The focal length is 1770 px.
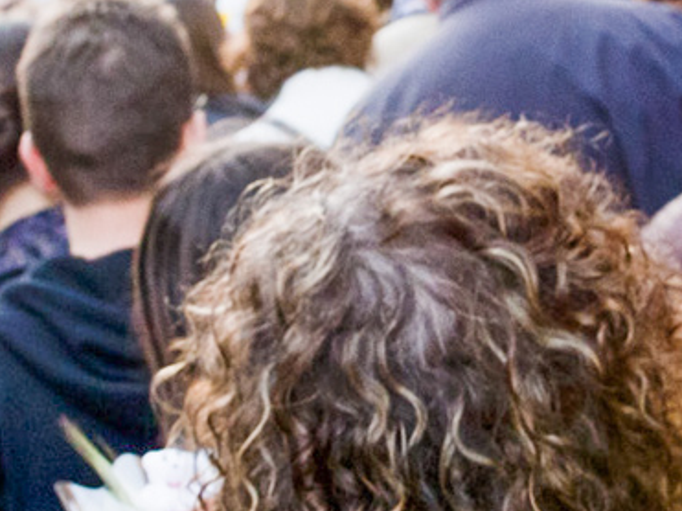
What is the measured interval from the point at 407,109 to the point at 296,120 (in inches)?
21.1

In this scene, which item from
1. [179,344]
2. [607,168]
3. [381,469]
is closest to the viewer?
[381,469]

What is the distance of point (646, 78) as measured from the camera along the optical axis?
4098mm

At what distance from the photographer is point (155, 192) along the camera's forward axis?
9.93ft

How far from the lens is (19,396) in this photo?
9.77 feet

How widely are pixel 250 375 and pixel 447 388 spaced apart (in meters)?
0.20

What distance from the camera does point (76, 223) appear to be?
327 centimetres

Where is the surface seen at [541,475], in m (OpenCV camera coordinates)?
(0.19, 0.20, 1.67)

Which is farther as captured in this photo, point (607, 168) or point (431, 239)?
point (607, 168)

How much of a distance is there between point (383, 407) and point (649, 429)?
313 mm

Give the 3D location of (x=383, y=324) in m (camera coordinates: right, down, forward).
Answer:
(0.04, 0.07, 1.69)

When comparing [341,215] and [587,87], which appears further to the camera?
[587,87]

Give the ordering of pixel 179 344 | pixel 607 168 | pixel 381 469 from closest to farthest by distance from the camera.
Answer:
pixel 381 469
pixel 179 344
pixel 607 168

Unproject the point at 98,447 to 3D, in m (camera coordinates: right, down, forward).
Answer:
(-0.40, 0.32, 2.94)

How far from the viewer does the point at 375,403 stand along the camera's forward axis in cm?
166

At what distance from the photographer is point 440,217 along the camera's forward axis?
1.75 meters

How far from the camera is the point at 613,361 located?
1.78m

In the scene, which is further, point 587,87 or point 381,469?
point 587,87

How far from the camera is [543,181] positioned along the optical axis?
5.92 feet

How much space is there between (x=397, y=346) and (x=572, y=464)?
20 centimetres

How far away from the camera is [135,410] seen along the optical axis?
9.84ft

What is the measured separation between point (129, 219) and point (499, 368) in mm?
1652

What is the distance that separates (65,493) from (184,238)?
0.44 m
